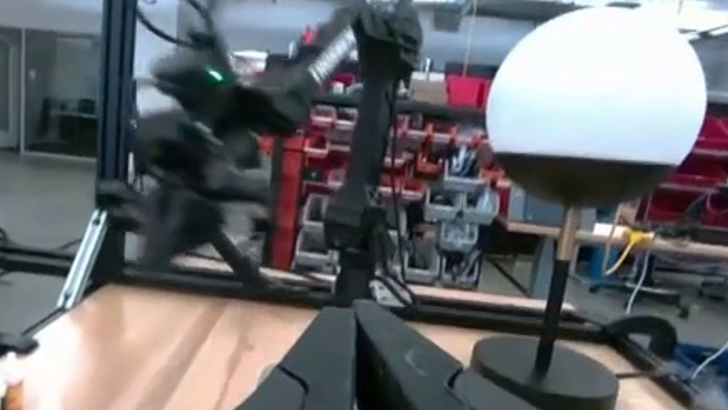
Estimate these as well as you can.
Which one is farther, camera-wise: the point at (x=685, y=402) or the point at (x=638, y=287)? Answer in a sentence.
Of the point at (x=685, y=402) and the point at (x=638, y=287), the one sitting further away is the point at (x=638, y=287).
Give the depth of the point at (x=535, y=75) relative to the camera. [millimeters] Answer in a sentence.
Along the camera's viewing axis, the point at (x=535, y=75) is 547 millimeters out.
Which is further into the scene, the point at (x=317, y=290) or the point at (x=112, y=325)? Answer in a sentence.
Comparing the point at (x=317, y=290) with the point at (x=112, y=325), the object at greater depth is the point at (x=317, y=290).
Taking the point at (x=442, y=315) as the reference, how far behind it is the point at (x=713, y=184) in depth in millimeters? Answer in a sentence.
Depth-wise, the point at (x=713, y=184) exceeds the point at (x=442, y=315) by 3158 millimeters.
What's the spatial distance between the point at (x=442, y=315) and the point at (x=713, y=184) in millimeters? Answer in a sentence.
Measured in 3D, the distance from the point at (x=442, y=315) to the point at (x=713, y=184) is 3873 millimeters.
